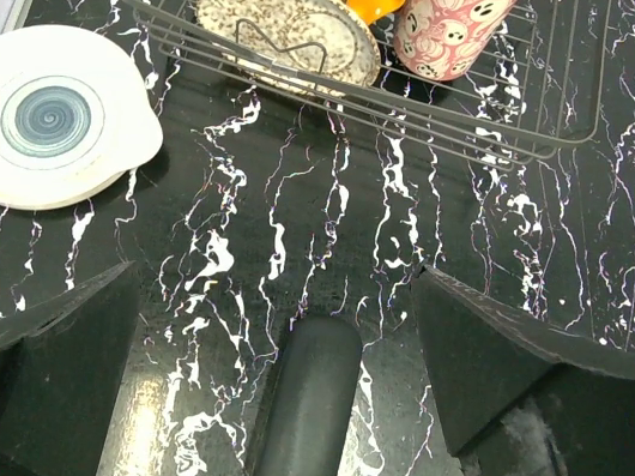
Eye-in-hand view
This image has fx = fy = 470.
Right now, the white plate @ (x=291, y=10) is thirteen inches from the gripper tips.
